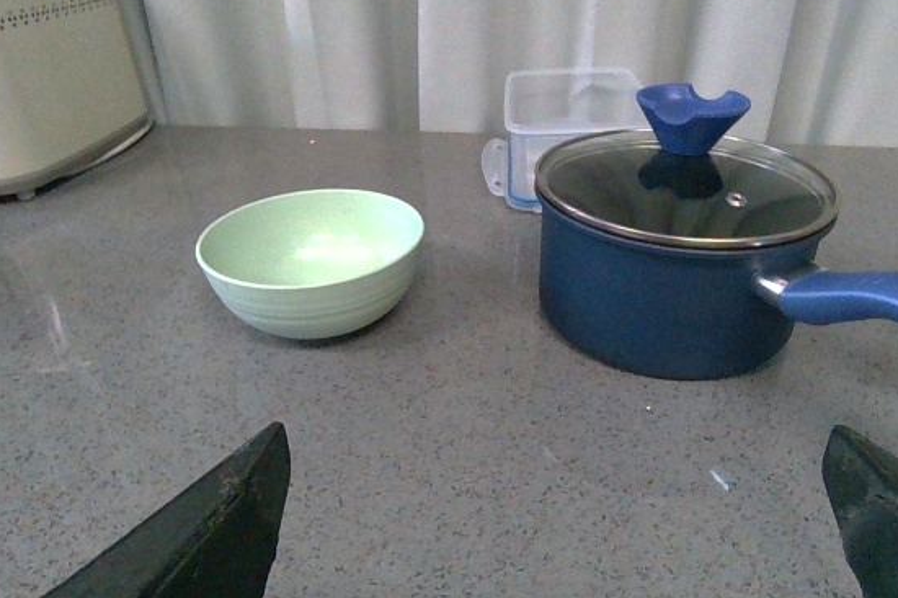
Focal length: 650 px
Would moving the gripper 60 centimetres in its pointing direction leave it still before the green bowl at pixel (311, 263)? True or false?
=> false
Please say if the green bowl at pixel (311, 263) is on the left or right of the tool.
=> left
